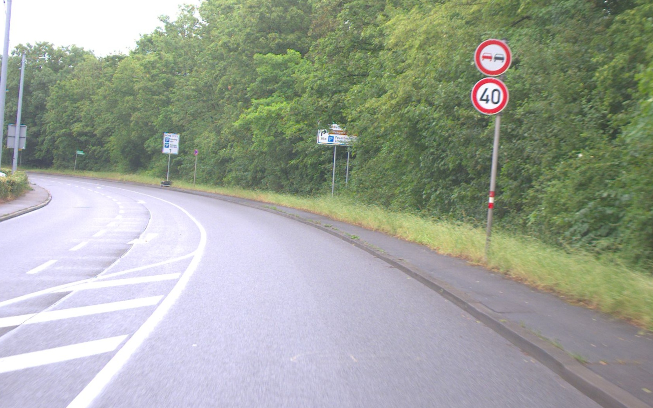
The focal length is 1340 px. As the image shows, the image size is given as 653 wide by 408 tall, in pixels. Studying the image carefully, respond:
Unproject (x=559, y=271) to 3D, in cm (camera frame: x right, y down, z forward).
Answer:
(300, 86, 1723)

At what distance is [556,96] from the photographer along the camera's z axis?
25433 mm

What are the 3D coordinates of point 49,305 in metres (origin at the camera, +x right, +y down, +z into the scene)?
(-3.17, 1.15, 15.35)

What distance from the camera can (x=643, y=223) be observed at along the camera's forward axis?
21.1 m

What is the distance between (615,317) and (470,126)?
846 inches

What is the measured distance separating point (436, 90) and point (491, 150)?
2989 mm

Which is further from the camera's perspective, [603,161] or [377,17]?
[377,17]

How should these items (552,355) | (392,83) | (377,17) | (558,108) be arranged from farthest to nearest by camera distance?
(377,17) → (392,83) → (558,108) → (552,355)

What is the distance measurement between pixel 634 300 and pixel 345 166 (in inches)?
1880

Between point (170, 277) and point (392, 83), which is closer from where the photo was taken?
point (170, 277)

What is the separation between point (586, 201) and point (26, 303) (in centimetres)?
1072

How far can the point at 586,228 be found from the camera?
2226 cm

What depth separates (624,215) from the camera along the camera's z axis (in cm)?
2197

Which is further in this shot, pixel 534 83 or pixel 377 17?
pixel 377 17

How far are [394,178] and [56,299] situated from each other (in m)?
32.7

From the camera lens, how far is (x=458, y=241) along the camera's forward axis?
2583 cm

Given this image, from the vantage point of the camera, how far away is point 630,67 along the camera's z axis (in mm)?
24413

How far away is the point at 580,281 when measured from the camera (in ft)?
52.4

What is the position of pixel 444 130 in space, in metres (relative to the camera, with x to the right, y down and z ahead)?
(3.20, -1.98, 36.56)

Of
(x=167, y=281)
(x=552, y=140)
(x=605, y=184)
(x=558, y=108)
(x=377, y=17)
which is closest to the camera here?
(x=167, y=281)

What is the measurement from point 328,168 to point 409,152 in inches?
877

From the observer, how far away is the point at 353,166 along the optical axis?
61.5 metres

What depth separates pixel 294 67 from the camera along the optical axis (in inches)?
2738
